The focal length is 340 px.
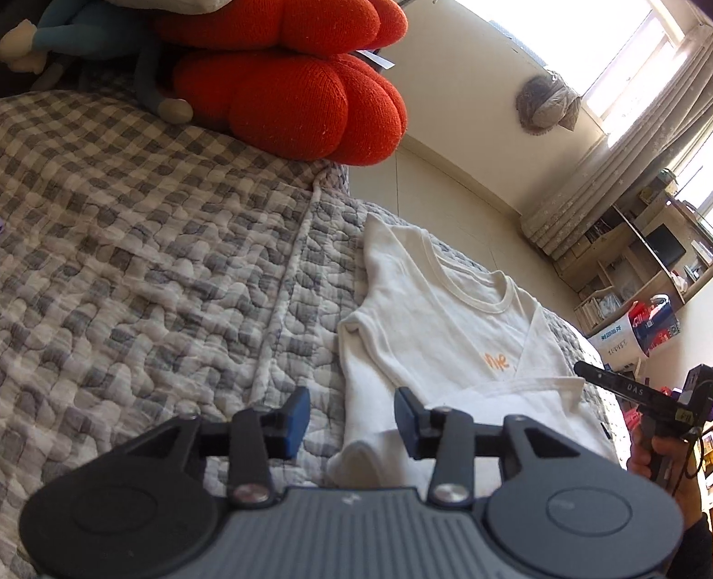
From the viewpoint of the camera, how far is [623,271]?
1.924m

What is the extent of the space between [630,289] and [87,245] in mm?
2605

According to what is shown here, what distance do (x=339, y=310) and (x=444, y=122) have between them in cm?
213.5

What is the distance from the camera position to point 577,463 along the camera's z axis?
60 mm

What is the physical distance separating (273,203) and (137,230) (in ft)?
0.444

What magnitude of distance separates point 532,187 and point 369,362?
2.484 meters

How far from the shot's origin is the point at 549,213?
206.6 cm

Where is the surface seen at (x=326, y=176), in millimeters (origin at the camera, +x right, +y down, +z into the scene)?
(-39, -152, 440)

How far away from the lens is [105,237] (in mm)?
199

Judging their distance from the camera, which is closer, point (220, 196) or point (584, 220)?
point (220, 196)

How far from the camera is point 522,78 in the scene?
1.701 meters

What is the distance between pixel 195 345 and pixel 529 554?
7.90 inches

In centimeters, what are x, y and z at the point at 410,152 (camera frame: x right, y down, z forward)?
(35.5, -90.8, 210.1)

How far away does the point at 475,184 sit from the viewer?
7.295 ft

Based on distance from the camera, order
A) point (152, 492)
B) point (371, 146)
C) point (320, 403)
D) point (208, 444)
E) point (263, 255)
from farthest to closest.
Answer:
point (371, 146) > point (263, 255) > point (320, 403) > point (208, 444) > point (152, 492)

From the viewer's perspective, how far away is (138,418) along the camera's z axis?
14.6 centimetres

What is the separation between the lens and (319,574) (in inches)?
1.49

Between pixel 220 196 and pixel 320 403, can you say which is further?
pixel 220 196

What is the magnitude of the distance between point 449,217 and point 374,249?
150.0 cm

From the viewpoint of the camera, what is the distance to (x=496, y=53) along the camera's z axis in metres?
1.626

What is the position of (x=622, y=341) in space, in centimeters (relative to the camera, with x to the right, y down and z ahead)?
(151.4, 26.3, 148.4)

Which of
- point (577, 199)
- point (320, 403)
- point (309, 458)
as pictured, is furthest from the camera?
point (577, 199)
